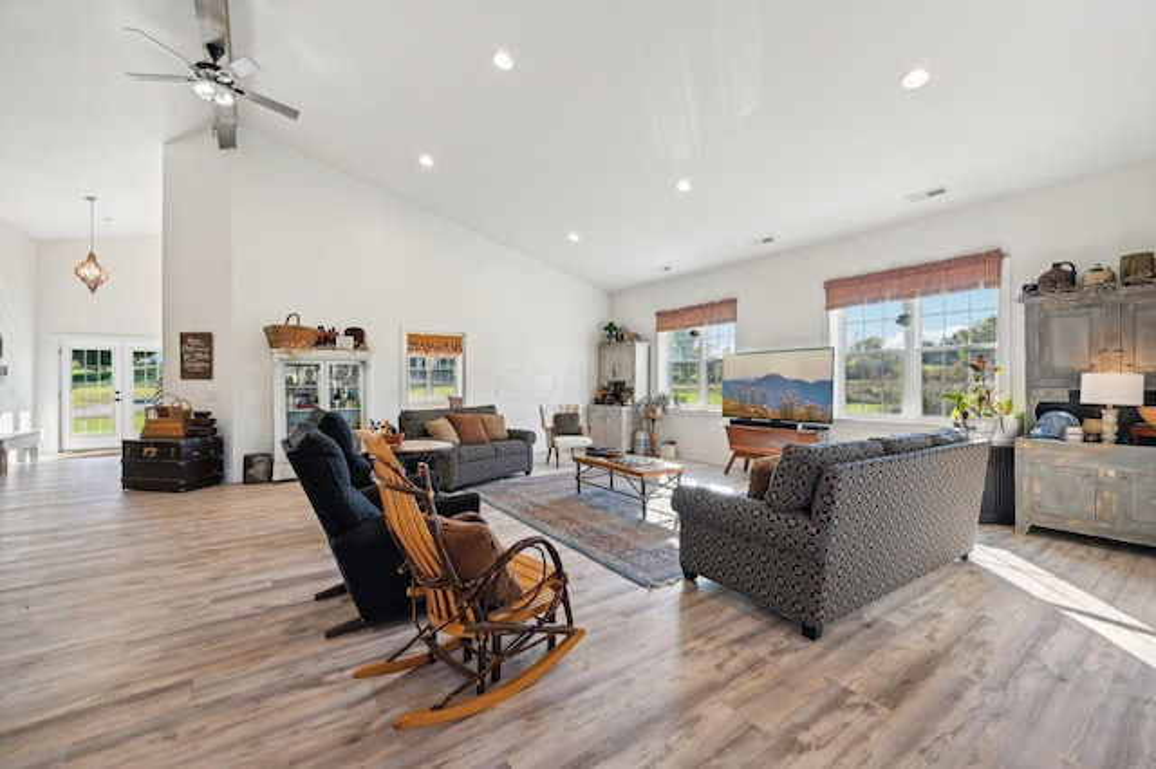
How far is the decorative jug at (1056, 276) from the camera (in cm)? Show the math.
Opposite edges: (1036, 281), (1077, 281)
Physical size ≈ 32.9 cm
Apparent size = 1077 - 1036 = 41 px
Focal length ≈ 490 px
Distance from the camera = focal length · physical size / apparent size = 490 · 32.9 / 41 = 393.2 cm
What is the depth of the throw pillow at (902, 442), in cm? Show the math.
Opposite edges: (871, 440), (933, 445)
Physical size ≈ 35.2 cm
Apparent size = √((933 - 871)² + (445 - 440)²) = 62 px
Distance from the camera = focal length · physical size / apparent size = 490 · 35.2 / 62 = 278.2 cm
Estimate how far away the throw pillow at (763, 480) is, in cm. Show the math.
Opposite edges: (769, 455), (752, 499)
Physical size ≈ 26.7 cm
Apparent size = √((769 - 752)² + (499 - 455)²) = 47 px
Distance from the camera = focal length · physical size / apparent size = 490 · 26.7 / 47 = 278.4 cm
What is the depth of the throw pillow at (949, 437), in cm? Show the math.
Opposite edges: (931, 438), (967, 435)
Physical size ≈ 22.3 cm
Apparent size = √((967 - 931)² + (438 - 435)²) = 36 px
Distance from the camera = focal length · physical size / apparent size = 490 · 22.3 / 36 = 303.5 cm
